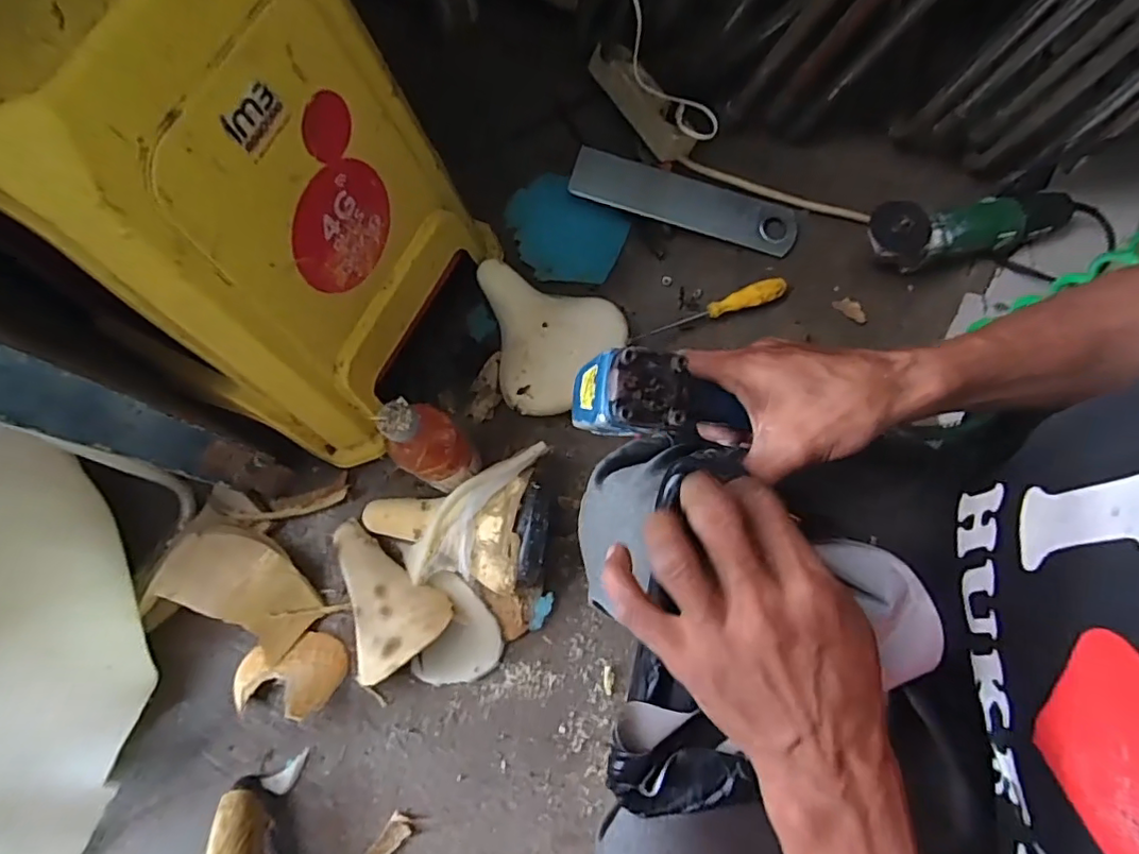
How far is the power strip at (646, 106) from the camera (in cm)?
82.0
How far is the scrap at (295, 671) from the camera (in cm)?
65.7
